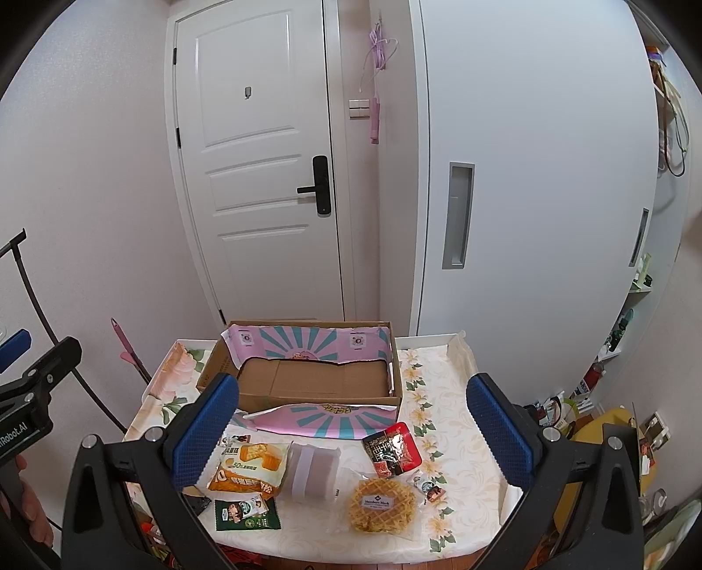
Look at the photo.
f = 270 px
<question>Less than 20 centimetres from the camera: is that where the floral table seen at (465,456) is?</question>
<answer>No</answer>
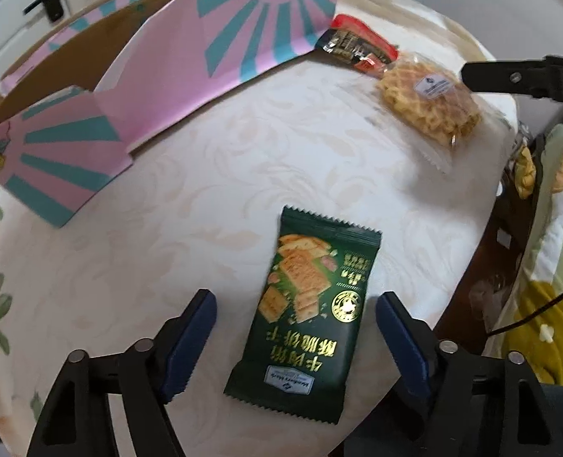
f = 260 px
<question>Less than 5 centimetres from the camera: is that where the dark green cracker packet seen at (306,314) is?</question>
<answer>No</answer>
